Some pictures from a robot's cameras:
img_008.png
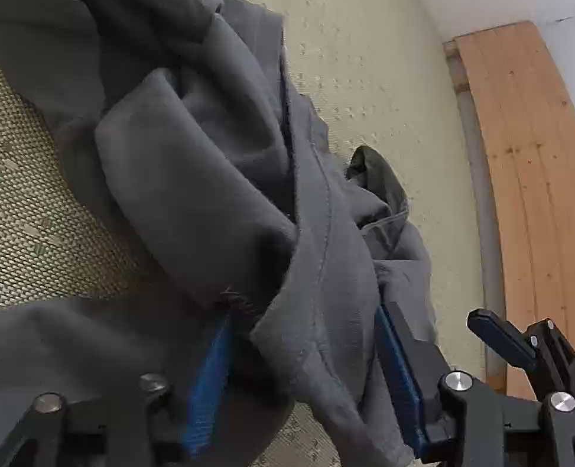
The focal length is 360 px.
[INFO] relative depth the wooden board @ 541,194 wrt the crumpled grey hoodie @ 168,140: 86.9 centimeters.
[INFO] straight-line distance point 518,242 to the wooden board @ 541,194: 18.4 centimeters.
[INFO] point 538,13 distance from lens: 105.5 centimeters.
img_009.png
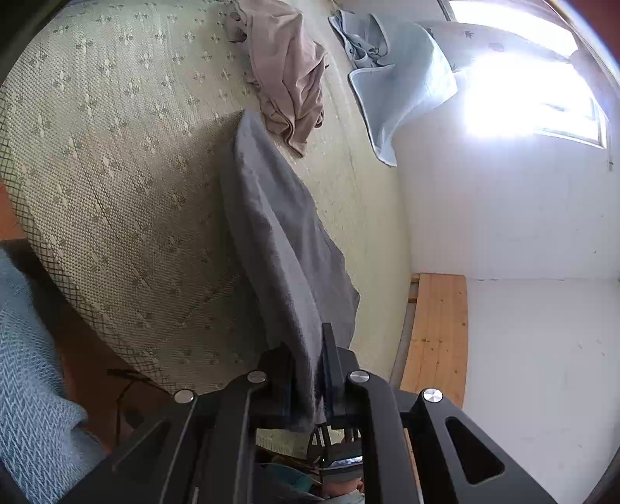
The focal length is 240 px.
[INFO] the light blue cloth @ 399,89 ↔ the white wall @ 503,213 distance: 107.7 centimeters.
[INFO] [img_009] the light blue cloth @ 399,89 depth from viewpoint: 71.9 centimeters.
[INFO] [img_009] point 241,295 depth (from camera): 28.4 centimeters.
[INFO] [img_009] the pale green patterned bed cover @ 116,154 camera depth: 14.3 centimeters.
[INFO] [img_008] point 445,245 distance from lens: 63.6 centimeters.
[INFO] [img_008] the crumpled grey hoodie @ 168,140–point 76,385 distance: 9.8 centimeters.
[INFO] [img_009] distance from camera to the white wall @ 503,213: 113.5 centimeters.
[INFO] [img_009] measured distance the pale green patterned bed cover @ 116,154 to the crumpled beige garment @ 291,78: 24.3 centimeters.
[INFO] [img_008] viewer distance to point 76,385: 11.5 centimeters.
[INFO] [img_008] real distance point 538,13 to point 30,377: 178.7 centimeters.
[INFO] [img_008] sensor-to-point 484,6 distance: 111.5 centimeters.
